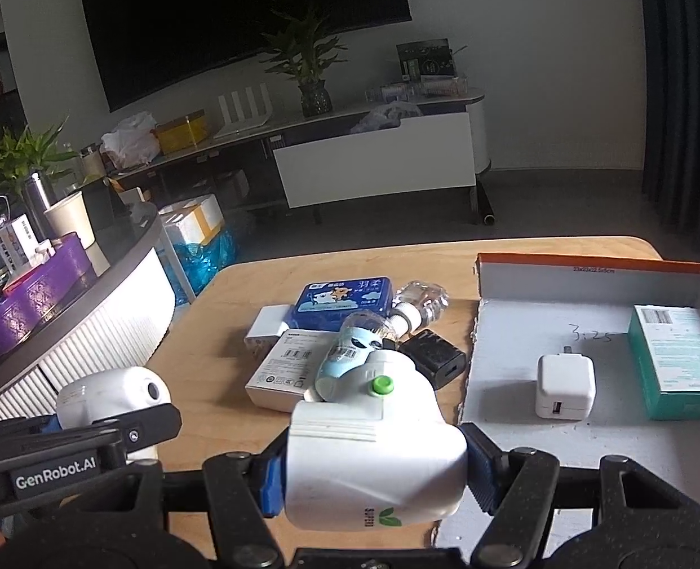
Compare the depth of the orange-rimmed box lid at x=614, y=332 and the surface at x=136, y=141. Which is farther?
The surface at x=136, y=141

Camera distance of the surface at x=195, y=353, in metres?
0.427 metres

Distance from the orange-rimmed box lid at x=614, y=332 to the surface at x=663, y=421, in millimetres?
100 millimetres

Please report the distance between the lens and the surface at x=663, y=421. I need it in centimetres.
22.4 centimetres

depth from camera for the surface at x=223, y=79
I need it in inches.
60.6 inches

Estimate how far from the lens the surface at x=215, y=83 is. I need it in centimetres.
155.5 centimetres

